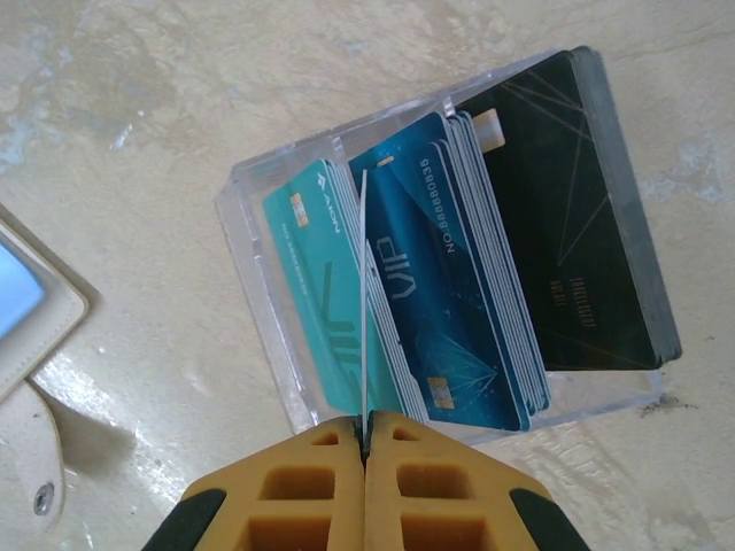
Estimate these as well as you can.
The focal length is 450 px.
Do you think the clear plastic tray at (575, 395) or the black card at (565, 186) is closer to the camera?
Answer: the black card
